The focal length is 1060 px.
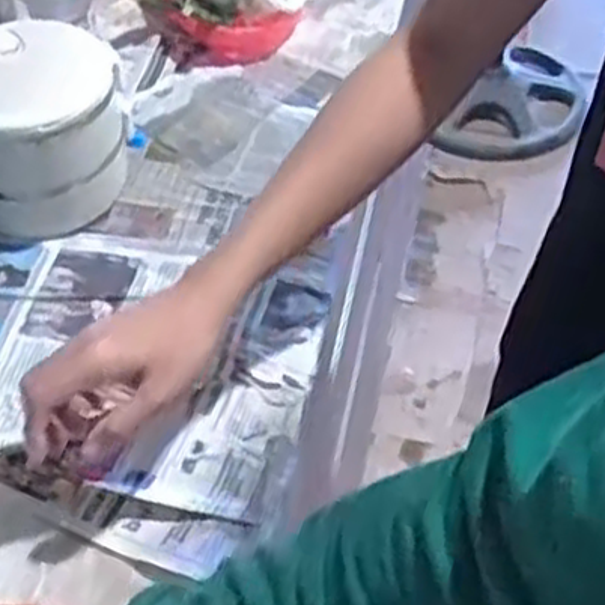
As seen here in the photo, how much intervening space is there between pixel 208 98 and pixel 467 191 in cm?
127.2

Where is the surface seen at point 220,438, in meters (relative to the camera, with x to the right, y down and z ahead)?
(-0.058, 0.096, 0.764)

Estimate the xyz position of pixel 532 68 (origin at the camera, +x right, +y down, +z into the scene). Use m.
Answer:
(0.541, -0.550, 2.444)

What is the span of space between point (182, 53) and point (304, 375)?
45.7 centimetres

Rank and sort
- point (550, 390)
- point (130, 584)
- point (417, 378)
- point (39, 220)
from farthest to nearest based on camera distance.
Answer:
point (417, 378) > point (39, 220) > point (130, 584) > point (550, 390)

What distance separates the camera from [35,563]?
2.311 ft

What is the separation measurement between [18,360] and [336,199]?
28.2cm

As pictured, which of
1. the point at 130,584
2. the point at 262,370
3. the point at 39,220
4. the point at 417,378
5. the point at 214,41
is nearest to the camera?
the point at 130,584

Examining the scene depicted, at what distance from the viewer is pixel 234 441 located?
0.760 meters

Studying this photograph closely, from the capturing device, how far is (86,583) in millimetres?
690

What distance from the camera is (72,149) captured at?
2.875 ft

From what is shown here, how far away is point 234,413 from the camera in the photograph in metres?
0.775

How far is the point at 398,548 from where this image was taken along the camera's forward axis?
1.465 ft

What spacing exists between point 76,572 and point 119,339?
0.157 metres

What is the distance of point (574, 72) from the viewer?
2.437 m

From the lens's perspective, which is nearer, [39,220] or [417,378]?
[39,220]

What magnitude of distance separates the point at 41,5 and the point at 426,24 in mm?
503

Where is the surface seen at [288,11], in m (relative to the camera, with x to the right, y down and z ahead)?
(-0.015, -0.303, 1.074)

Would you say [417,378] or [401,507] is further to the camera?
[417,378]

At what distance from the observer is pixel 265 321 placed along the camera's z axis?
2.705ft

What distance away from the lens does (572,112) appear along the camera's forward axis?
2.243 m

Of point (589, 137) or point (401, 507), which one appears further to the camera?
point (589, 137)

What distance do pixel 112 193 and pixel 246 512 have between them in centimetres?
33.2
